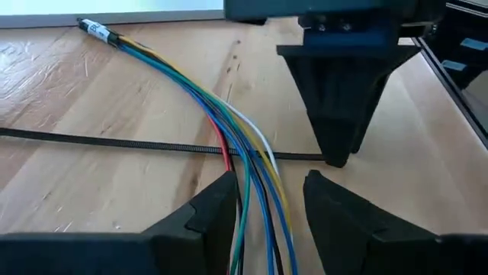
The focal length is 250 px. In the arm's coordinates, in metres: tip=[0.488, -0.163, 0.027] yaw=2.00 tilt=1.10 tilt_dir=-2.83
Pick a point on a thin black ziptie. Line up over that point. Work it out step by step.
Thin black ziptie: pixel (8, 132)
Going straight down, the gripper lands at: (252, 213)
Gap right in the image ≈ -0.135 m
Gap up in the image ≈ 0.032 m
Image right, in the arm's axes = (cos(yaw), sin(yaw)) = (cos(2.00), sin(2.00)) = (-0.416, 0.909)
Image up, in the arm's axes = (-sin(yaw), cos(yaw)) = (-0.909, -0.416)
Move = gap right × image right + gap up × image up = -0.135 × (-0.416, 0.909) + 0.032 × (-0.909, -0.416) = (0.027, -0.136) m
New position = tip + move = (0.488, -0.163) + (0.027, -0.136) = (0.515, -0.299) m
Length of the move = √(0.027² + (-0.136)²) = 0.139 m
Lined up already (within 0.02 m)? 0.139 ≥ 0.02, so no
